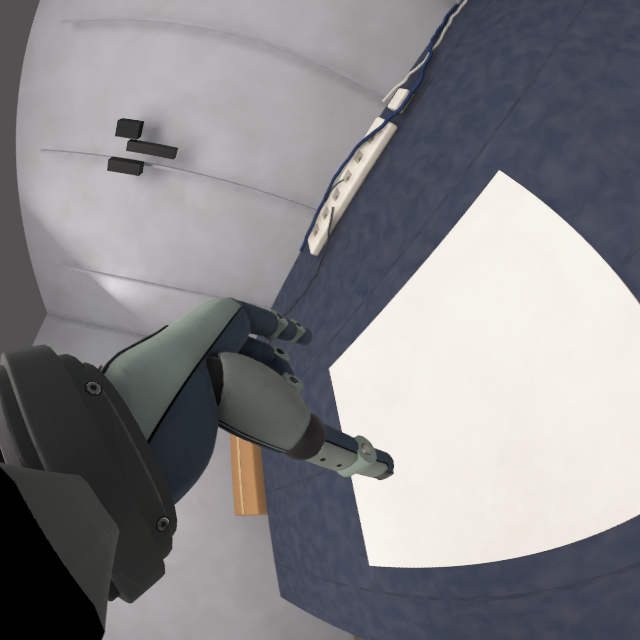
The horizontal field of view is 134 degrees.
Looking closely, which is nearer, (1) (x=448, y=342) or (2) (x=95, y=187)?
(1) (x=448, y=342)

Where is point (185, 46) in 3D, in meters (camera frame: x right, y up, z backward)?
(-0.582, 1.183, -0.653)

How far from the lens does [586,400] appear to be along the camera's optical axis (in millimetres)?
198

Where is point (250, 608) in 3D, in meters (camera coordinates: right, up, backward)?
(-0.454, -1.885, -1.031)

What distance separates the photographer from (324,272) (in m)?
0.888

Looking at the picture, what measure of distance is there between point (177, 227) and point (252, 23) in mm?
1162

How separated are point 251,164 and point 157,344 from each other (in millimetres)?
1411

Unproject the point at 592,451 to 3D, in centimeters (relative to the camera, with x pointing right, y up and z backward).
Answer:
(30.6, -14.8, -17.2)

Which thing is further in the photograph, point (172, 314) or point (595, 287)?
point (172, 314)

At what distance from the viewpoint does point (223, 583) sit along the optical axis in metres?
1.100

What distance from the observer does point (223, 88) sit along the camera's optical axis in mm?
866

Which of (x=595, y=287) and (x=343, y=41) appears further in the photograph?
(x=343, y=41)

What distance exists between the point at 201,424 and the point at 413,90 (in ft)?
2.853

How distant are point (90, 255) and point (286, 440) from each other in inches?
79.31

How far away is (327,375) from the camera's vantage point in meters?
0.749

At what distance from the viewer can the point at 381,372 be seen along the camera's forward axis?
548 millimetres

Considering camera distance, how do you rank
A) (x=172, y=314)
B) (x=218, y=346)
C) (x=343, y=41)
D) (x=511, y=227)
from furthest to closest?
(x=172, y=314), (x=343, y=41), (x=511, y=227), (x=218, y=346)

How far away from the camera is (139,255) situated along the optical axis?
1.448 meters

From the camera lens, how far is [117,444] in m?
0.036

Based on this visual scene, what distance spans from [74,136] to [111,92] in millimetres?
321

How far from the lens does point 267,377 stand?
0.082m

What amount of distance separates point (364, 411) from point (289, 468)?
47.1 centimetres

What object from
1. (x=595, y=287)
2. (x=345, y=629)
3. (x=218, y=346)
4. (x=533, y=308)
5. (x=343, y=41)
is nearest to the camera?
(x=218, y=346)
